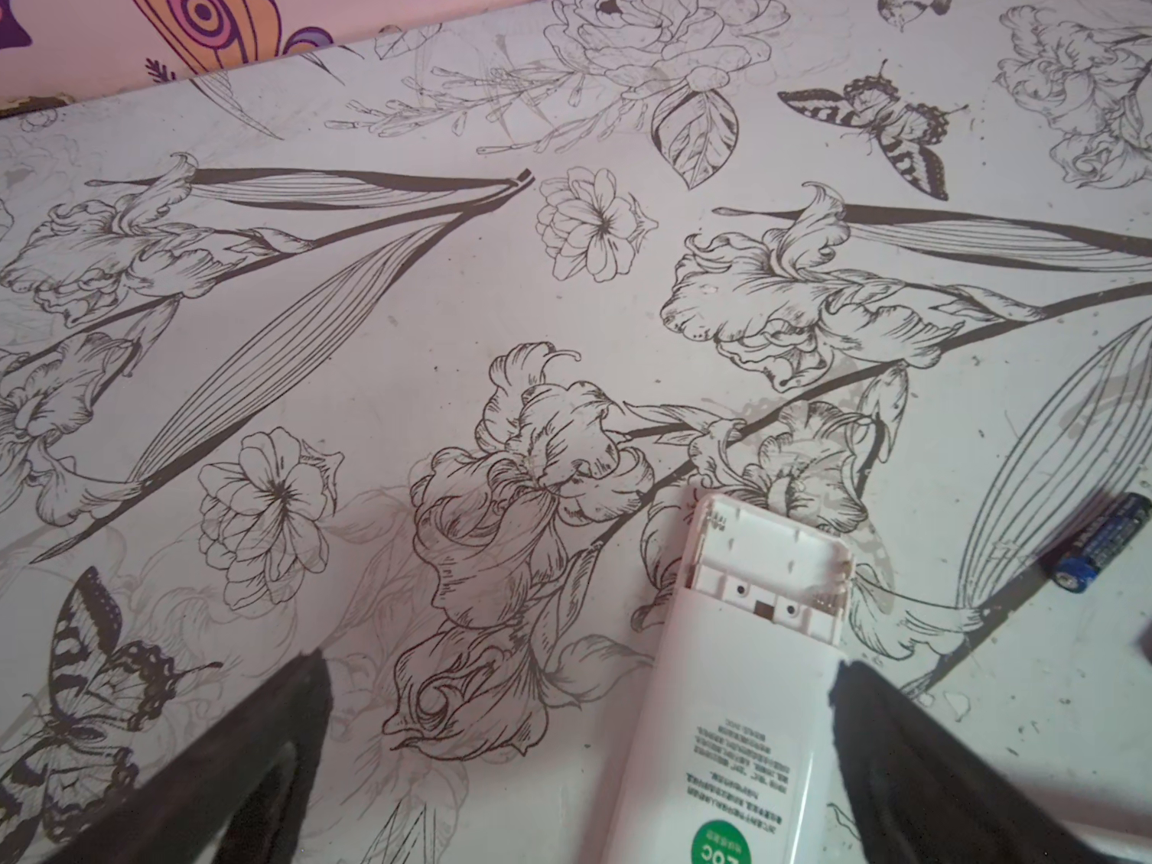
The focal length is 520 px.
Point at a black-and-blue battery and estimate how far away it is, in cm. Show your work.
Pixel: (1122, 520)
Endpoints: (1059, 585), (1144, 496)
Size in the image = √((1144 − 1059)² + (585 − 496)²) = 123 px
Real size ≈ 4.2 cm
Depth = focal length × real size ÷ size in the image = 520 × 4.2 ÷ 123 = 17.8 cm
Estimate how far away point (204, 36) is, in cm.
31.1
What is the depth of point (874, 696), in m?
0.082
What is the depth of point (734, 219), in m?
0.243
